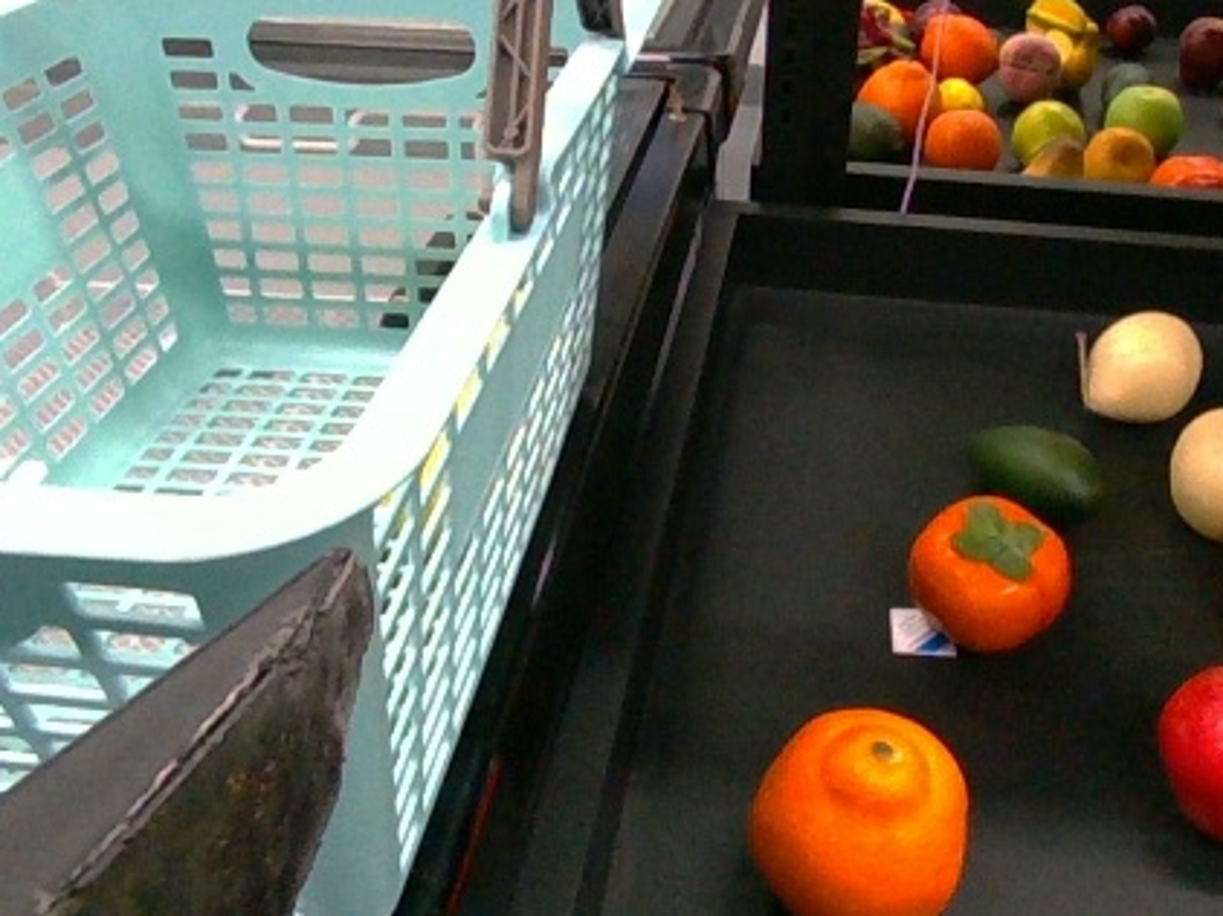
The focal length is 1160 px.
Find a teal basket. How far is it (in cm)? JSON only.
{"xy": [149, 317], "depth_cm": 54.8}
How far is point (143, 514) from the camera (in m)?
0.191
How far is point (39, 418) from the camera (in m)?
0.474
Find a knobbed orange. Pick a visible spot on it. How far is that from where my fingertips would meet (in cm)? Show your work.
Where the fingertips would meet: at (826, 597), depth ≈ 10.2 cm
Knobbed orange: at (856, 818), depth ≈ 45.6 cm
Ahead = object depth - fingertip depth = 45.6 - 10.2 = 35.4 cm
Right of the fingertips ≈ 4.3 cm
Down from the fingertips ≈ 16.2 cm
Distance = √(ahead² + right² + down²) = √(35.4² + 4.3² + 16.2²) = 39.2 cm
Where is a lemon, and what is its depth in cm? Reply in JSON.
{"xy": [960, 94], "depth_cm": 128.1}
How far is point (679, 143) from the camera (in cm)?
84.9
